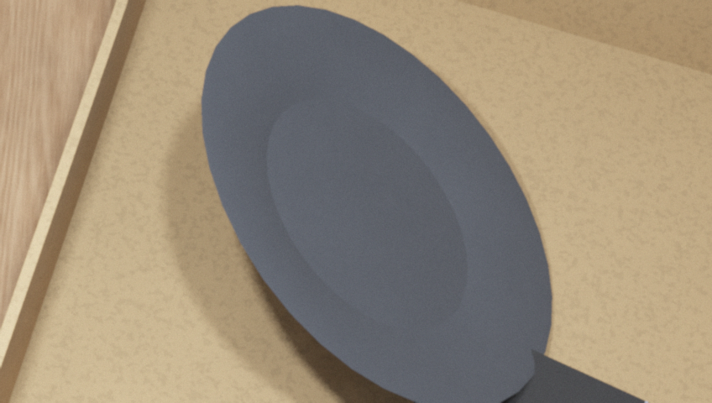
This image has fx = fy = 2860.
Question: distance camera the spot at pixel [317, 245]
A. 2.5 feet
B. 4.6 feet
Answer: B.

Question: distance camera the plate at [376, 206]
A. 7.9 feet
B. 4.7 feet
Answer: B.

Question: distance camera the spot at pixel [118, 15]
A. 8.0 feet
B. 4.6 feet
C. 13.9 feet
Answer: B.

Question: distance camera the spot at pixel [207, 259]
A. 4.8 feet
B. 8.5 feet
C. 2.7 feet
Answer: A.

